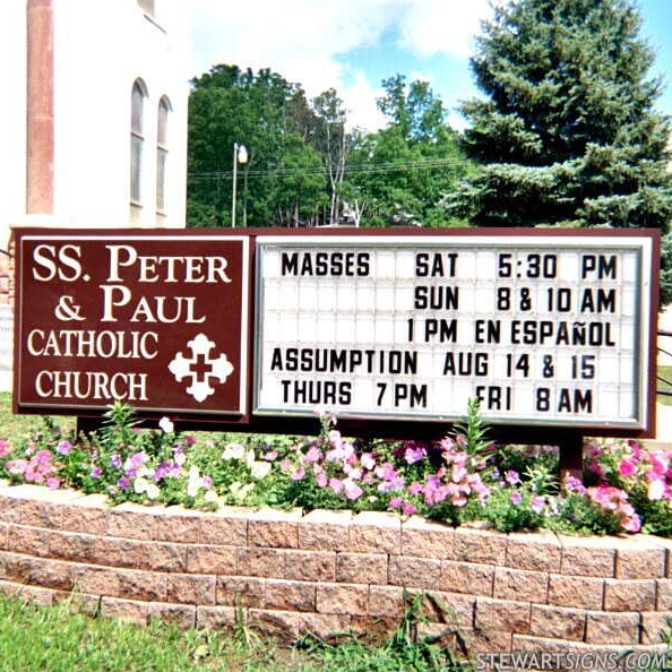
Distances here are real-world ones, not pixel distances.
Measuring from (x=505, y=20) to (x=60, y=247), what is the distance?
18.4 metres

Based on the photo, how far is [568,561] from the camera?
139 inches

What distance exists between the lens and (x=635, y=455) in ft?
15.0

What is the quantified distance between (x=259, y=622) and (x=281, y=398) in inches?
50.3

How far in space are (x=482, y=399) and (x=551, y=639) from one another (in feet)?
4.33

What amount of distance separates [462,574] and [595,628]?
0.65 m

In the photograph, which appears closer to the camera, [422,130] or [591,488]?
[591,488]

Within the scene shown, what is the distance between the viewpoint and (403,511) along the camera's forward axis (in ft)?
12.8

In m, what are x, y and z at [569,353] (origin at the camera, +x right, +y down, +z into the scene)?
(1.31, 0.10, 4.22)

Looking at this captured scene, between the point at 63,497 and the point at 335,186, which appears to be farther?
the point at 335,186

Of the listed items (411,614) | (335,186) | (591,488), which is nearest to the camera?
(411,614)

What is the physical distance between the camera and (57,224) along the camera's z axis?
13398mm

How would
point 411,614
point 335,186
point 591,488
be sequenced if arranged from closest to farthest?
point 411,614
point 591,488
point 335,186

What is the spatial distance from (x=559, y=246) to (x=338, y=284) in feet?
4.16

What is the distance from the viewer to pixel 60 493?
166 inches

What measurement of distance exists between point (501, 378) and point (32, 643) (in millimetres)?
2756

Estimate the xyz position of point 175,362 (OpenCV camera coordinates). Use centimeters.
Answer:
(-98, 16, 458)

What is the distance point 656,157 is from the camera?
20.2m

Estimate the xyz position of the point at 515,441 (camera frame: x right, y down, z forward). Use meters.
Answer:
(1.04, 0.61, 4.36)

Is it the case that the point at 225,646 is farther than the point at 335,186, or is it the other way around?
the point at 335,186

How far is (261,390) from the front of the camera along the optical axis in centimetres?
447

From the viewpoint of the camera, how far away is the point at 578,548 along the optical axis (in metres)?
3.53

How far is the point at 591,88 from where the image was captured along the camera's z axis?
1886cm
